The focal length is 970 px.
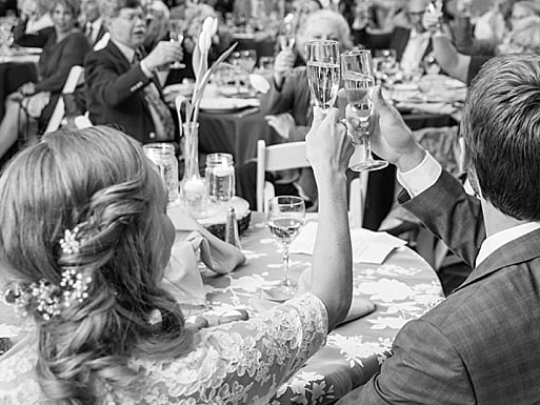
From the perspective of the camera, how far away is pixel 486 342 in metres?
1.37

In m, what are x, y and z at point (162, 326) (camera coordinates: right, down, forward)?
(-0.14, 0.17, 1.36)

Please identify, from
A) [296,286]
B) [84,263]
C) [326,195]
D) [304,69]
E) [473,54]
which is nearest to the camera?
[84,263]

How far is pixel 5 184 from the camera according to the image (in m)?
1.33

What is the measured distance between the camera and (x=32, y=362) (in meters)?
1.36

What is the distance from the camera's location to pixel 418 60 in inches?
257

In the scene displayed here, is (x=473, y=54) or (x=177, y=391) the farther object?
(x=473, y=54)

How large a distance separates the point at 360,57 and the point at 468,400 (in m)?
0.82

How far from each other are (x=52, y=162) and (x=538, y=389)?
2.48 ft

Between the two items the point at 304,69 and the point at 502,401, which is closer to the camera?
the point at 502,401

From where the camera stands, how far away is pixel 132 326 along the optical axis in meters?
1.34

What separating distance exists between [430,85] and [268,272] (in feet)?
12.0

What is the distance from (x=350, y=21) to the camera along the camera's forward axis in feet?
23.7

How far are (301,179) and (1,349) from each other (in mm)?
2692

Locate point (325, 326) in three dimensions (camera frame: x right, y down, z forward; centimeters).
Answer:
(9, 20, 157)

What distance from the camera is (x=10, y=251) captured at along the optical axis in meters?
1.32

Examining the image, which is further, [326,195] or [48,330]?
[326,195]

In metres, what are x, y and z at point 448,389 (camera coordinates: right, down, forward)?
(0.26, 0.27, 1.38)

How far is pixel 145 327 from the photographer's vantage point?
1.35m

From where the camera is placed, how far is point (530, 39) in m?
5.29

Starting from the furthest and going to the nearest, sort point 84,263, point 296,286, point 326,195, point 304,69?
1. point 304,69
2. point 296,286
3. point 326,195
4. point 84,263

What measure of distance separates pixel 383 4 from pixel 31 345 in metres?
9.93

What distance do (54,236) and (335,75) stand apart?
32.1 inches
